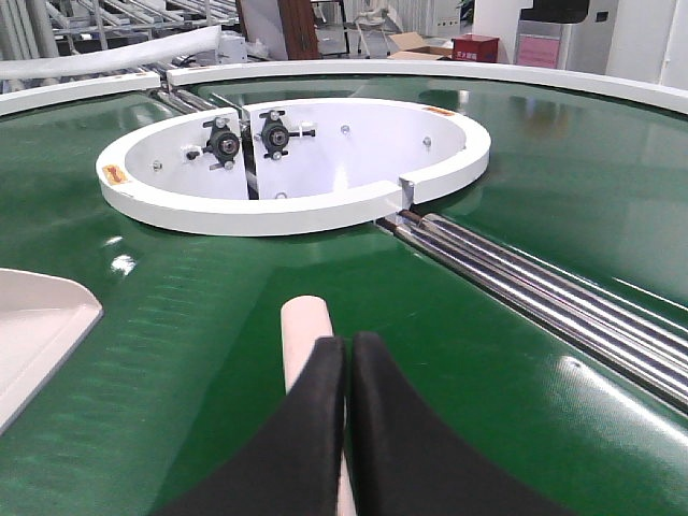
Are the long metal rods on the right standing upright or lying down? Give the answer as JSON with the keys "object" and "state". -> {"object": "long metal rods", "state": "lying down"}
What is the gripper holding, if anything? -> Nothing that can be seen
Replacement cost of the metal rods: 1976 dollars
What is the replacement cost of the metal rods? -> 1976 dollars
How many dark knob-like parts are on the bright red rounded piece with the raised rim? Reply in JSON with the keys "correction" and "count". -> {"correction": "The rounded piece with the raised rim is white, not bright red.", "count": 2}
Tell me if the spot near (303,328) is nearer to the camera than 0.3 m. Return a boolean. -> False
